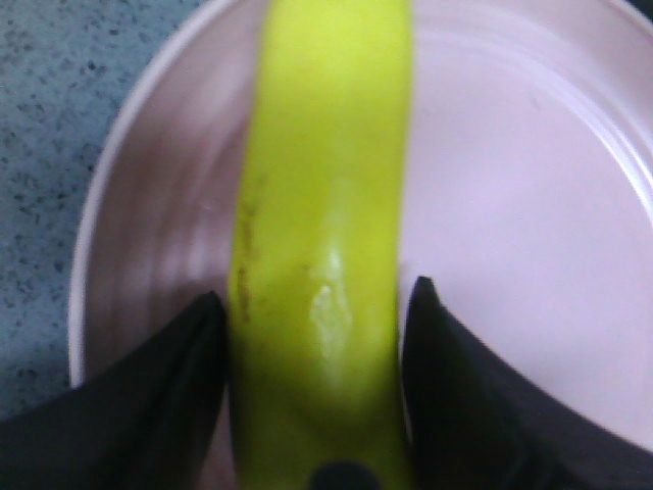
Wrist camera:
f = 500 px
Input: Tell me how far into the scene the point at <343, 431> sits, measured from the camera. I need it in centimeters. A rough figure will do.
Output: 10 centimeters
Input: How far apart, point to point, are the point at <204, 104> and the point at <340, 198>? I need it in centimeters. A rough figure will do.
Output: 5 centimeters
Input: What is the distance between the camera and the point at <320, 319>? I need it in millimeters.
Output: 99 millimeters
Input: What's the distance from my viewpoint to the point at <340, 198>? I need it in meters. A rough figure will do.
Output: 0.11 meters
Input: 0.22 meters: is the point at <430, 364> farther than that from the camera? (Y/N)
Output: N
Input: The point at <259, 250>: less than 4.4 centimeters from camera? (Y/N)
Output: N
